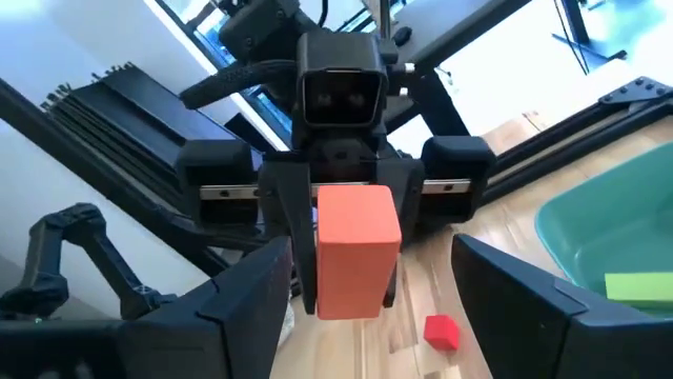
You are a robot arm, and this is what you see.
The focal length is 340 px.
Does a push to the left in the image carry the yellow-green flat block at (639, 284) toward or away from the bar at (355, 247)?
toward
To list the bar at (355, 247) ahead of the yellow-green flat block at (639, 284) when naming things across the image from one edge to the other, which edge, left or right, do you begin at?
left
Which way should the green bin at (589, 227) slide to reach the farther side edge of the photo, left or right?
left
